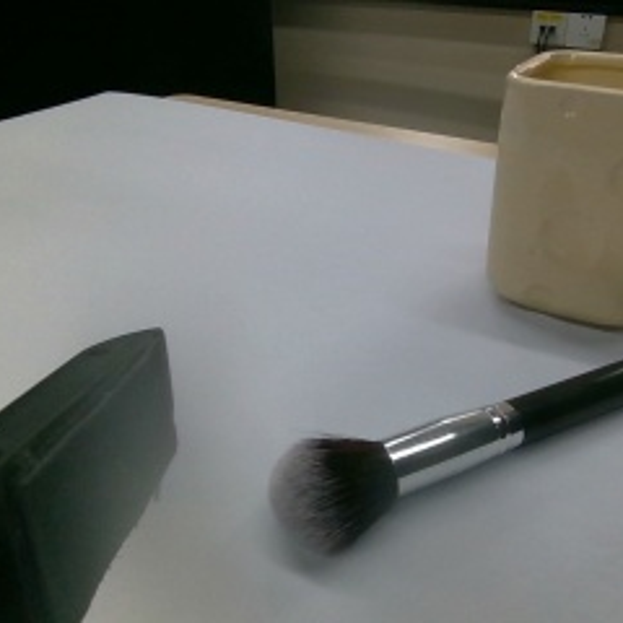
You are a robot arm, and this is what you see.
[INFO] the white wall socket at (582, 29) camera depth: 131.0 cm
